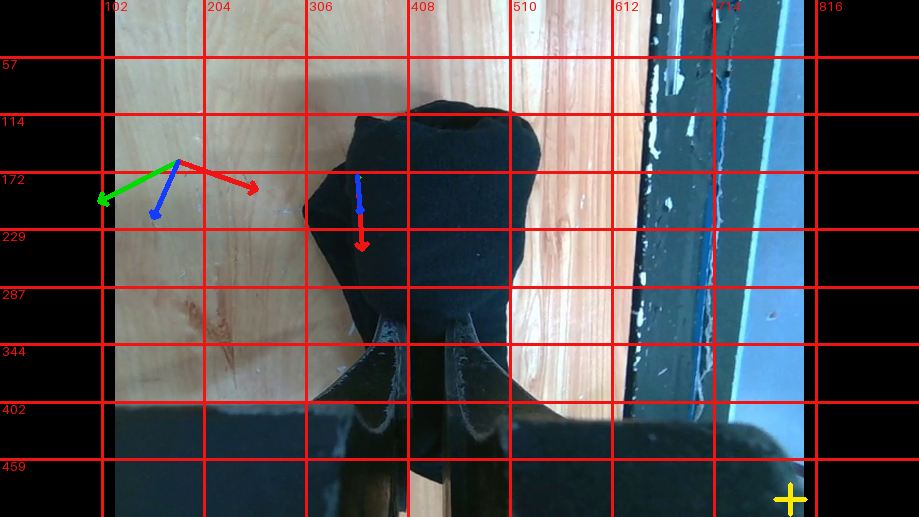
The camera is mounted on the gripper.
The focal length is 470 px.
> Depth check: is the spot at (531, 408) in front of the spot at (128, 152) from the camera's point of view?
Yes.
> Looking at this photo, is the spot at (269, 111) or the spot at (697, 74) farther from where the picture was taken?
The spot at (697, 74).
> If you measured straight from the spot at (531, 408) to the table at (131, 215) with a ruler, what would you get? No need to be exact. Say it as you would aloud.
Eleven centimetres.
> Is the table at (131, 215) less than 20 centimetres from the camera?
Yes.
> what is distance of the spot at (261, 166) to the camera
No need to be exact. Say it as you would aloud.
Thirteen centimetres.
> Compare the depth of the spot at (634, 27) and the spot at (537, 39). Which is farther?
The spot at (634, 27).
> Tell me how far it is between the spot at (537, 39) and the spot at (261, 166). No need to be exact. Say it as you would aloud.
Twelve centimetres.
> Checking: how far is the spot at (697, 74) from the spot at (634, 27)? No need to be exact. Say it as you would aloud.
Six centimetres.
